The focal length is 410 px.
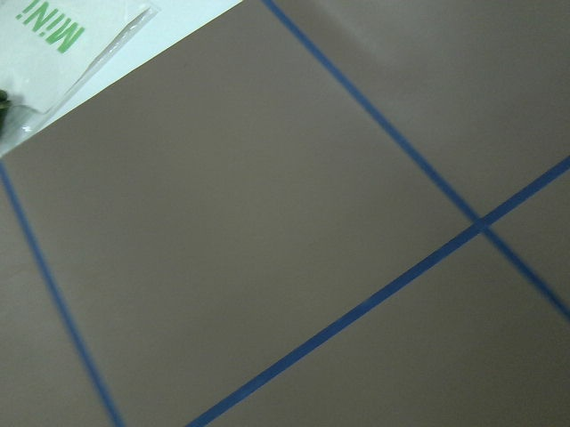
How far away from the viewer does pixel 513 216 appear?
1.279 feet

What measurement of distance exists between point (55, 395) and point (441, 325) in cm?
37.9

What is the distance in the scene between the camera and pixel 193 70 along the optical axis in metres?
0.512

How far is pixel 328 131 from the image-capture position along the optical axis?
0.453 meters

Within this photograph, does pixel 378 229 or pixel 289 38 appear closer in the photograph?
pixel 378 229

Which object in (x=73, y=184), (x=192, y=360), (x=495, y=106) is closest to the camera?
(x=192, y=360)

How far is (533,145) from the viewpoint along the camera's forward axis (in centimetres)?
40.8

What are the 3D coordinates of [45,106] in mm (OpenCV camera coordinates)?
(-386, -177, 666)

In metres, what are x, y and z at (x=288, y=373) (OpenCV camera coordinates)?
(0.002, 0.143, 0.377)

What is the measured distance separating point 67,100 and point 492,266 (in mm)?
653

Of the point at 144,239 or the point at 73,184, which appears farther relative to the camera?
the point at 73,184

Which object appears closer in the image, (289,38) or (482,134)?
(482,134)

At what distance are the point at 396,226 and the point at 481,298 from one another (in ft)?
0.324

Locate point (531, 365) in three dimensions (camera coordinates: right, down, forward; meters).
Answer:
(0.208, 0.127, 0.349)

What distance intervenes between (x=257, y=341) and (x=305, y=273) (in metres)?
0.078

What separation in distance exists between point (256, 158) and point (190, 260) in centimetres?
13.1

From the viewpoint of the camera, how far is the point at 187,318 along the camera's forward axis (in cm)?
41.2

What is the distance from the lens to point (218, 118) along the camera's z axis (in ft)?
1.585

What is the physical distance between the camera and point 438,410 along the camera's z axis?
0.350 metres

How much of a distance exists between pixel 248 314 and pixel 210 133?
8.32 inches

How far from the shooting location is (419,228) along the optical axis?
1.318 ft

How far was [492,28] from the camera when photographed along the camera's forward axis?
459 millimetres

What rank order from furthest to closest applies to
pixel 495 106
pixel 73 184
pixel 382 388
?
pixel 73 184
pixel 495 106
pixel 382 388
